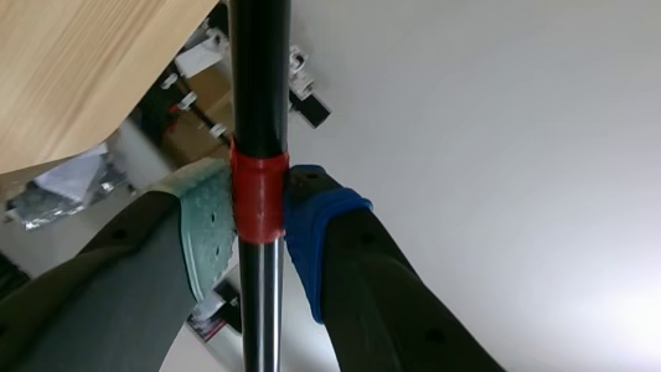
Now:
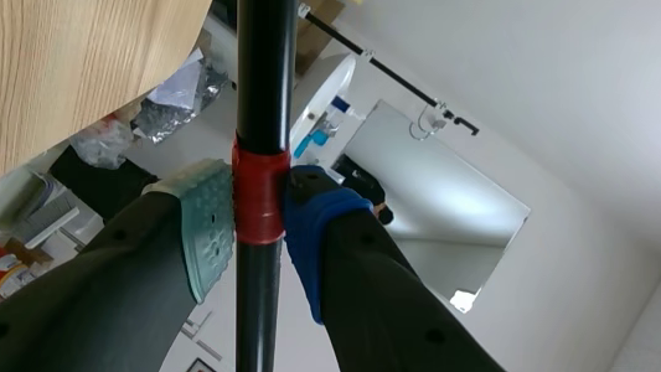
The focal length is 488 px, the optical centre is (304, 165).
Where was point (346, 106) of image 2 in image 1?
hidden
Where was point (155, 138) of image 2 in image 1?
[31, 224]
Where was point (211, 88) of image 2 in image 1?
[106, 185]
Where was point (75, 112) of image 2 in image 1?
out of view
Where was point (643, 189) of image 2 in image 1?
[499, 355]
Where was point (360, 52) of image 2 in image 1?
hidden
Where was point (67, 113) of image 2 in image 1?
out of view
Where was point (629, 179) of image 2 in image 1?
[488, 343]
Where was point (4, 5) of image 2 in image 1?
out of view
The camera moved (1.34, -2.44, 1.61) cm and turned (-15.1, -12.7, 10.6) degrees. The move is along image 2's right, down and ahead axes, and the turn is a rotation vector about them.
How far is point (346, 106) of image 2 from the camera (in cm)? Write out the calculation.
Match in image 1: hidden, so can't triangulate
Depth ≈ 240.1 cm
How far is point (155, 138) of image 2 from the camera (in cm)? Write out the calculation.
Match in image 1: (31, 224)
Lens distortion: small
Without the rotation = (31, 224) rotated by (15.1, 12.7, -10.6) degrees = (163, 131)
Disparity in x = 163 − 155 = 8 px, too small to triangulate
Depth ≈ 194.4 cm
